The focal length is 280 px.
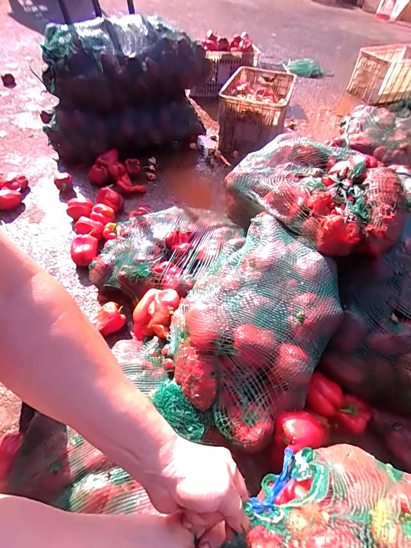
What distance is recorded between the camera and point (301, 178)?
778mm

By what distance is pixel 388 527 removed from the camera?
35.3 centimetres

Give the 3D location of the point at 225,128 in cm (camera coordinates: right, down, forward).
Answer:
(10.4, -77.5, 149.5)

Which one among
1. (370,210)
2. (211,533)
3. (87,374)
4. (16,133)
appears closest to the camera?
(87,374)

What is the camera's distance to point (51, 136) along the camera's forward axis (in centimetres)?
135.2

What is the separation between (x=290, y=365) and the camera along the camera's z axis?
1.946 feet

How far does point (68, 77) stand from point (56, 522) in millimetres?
1510

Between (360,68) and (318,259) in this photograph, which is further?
(360,68)

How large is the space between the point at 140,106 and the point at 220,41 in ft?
2.974

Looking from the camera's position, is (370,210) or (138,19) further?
(138,19)

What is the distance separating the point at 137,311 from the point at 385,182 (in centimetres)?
67.8

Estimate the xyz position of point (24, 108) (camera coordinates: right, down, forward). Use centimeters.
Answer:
(-115.2, -105.4, 178.5)

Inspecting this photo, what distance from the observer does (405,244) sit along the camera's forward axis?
25.21 inches

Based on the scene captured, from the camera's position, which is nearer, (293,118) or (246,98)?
(246,98)

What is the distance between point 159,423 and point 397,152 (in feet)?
4.920

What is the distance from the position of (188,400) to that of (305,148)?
797 mm

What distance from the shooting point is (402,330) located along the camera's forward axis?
600mm

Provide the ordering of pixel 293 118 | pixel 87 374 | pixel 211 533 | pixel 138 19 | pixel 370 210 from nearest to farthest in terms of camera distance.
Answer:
pixel 87 374
pixel 211 533
pixel 370 210
pixel 138 19
pixel 293 118

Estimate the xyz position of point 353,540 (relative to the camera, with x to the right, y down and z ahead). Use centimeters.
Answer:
(17.5, 31.4, 33.1)

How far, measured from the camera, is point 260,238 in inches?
28.82

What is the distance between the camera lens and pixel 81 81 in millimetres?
1236

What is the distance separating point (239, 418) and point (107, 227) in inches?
32.17

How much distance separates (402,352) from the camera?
1.957ft
